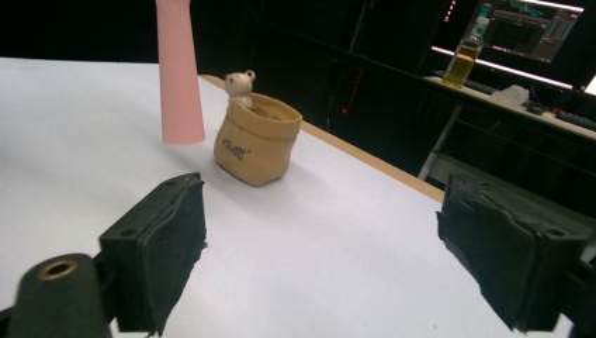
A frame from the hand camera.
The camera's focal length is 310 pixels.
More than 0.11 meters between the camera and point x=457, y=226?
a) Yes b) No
b)

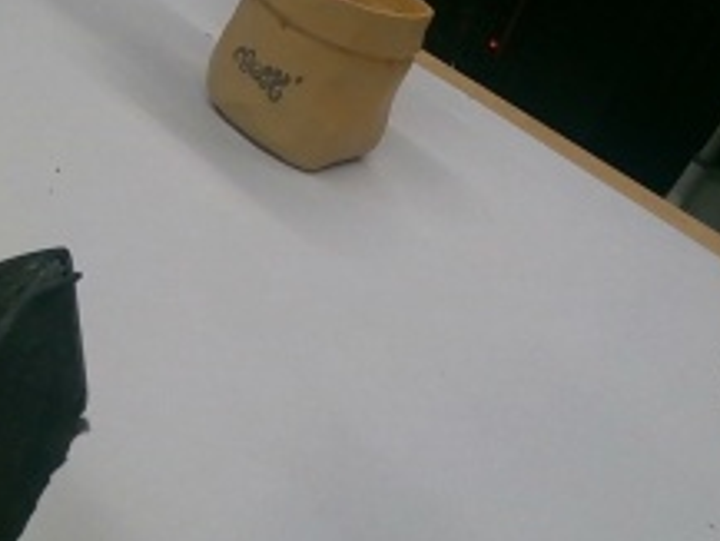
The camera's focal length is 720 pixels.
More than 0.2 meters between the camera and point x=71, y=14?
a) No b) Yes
b)

